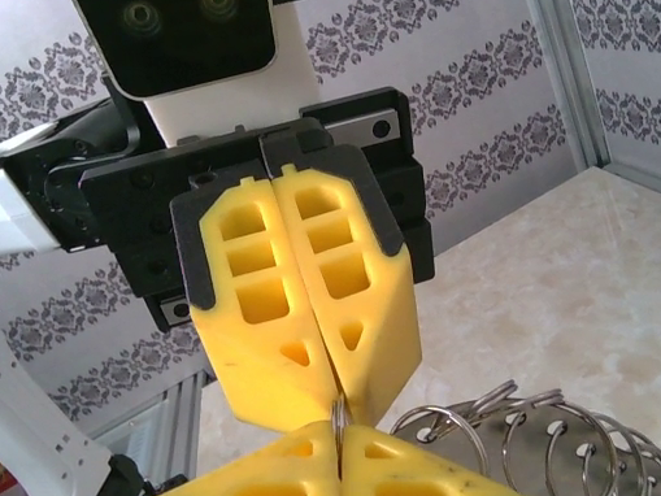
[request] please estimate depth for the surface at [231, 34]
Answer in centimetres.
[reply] Estimated at 13.3 centimetres.
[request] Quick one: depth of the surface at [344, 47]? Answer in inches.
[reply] It's roughly 27.4 inches from the lens.
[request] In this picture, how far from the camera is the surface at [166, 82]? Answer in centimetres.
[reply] Close to 13.8 centimetres.
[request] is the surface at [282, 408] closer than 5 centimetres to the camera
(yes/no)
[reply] no
